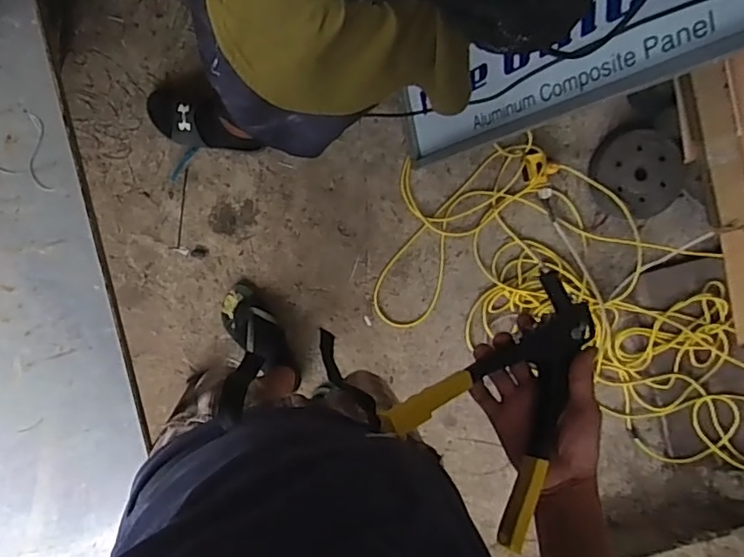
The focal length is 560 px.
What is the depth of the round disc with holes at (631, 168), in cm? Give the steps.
Endpoints: (606, 136), (676, 200)
Real span ≈ 22.9 cm
Span in pixels = √((676 - 606)² + (200 - 136)²) = 95 px
Distance from the camera = focal length × real span / span in pixels = 560 × 22.9 / 95 = 135.0 cm
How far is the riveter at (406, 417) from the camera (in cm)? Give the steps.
Endpoints: (553, 272), (393, 434)
Real span ≈ 21.5 cm
Span in pixels = √((553 - 393)² + (434 - 272)²) = 228 px
Distance from the camera = focal length × real span / span in pixels = 560 × 21.5 / 228 = 52.8 cm
